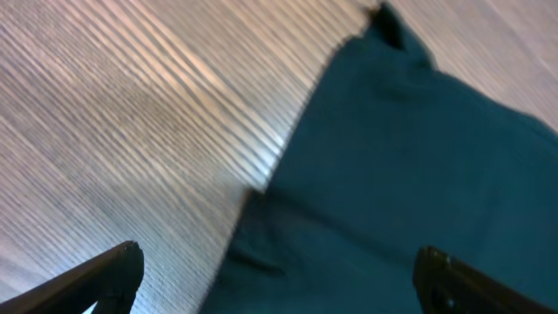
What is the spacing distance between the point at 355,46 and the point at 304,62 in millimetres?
43

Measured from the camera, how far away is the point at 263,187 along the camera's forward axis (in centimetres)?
19.6

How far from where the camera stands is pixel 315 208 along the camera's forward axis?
0.661 feet

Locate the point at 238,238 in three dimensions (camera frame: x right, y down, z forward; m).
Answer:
(-0.028, 0.054, 0.191)

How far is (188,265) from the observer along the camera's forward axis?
0.604ft

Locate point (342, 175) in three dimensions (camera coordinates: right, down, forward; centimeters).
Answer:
(4.5, 1.3, 20.6)

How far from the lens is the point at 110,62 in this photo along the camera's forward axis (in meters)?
0.181

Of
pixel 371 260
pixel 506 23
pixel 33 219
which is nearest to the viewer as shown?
pixel 33 219

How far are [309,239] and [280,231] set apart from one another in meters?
0.022

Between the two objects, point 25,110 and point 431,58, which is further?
point 431,58

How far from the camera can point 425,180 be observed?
0.219 m

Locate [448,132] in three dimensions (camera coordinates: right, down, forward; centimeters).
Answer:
(13.5, -2.1, 22.5)

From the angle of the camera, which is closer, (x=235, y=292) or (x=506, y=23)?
(x=235, y=292)

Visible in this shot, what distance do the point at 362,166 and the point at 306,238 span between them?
6.7cm

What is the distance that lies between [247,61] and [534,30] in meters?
0.258

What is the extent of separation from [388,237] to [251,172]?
0.113 meters

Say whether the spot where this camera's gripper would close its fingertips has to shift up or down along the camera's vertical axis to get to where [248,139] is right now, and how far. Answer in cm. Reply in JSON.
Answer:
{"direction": "up", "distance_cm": 4.6}

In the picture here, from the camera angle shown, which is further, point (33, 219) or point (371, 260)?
point (371, 260)

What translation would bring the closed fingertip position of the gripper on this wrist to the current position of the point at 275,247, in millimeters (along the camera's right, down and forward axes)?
(-2, 28, 100)

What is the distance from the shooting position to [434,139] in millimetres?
223

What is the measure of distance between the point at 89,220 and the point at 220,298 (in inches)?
3.81

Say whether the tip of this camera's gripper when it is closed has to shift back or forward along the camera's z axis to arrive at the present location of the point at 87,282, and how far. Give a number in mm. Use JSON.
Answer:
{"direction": "back", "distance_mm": 27}

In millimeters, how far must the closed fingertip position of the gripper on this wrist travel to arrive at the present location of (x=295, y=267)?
111

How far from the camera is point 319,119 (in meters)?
0.205

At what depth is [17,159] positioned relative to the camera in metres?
0.169

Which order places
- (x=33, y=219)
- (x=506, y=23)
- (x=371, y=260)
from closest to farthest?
(x=33, y=219) → (x=371, y=260) → (x=506, y=23)

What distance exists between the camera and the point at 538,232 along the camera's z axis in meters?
0.237
